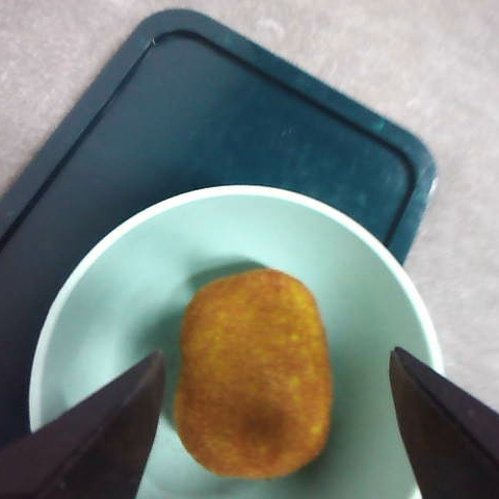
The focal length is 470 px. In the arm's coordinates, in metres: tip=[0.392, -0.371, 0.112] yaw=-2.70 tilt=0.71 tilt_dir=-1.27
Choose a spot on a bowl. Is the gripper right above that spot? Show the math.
Bowl: pixel (117, 309)
Where the gripper would land: (270, 375)
Gap right in the image ~ -0.055 m
Gap up in the image ~ 0.026 m
Image right, in the arm's axes = (cos(yaw), sin(yaw)) = (cos(-2.70), sin(-2.70)) = (-0.904, -0.427)
Image up, in the arm's axes = (-sin(yaw), cos(yaw)) = (0.427, -0.904)
Move = gap right * image right + gap up * image up = -0.055 * (-0.904, -0.427) + 0.026 * (0.427, -0.904) = (0.061, 0.000) m
New position = tip + move = (0.392, -0.371) + (0.061, 0.000) = (0.453, -0.371) m
Length of the move = sqrt(0.061**2 + 0.000**2) = 0.061 m
Lined up (within 0.02 m)? 0.061 >= 0.02, so no
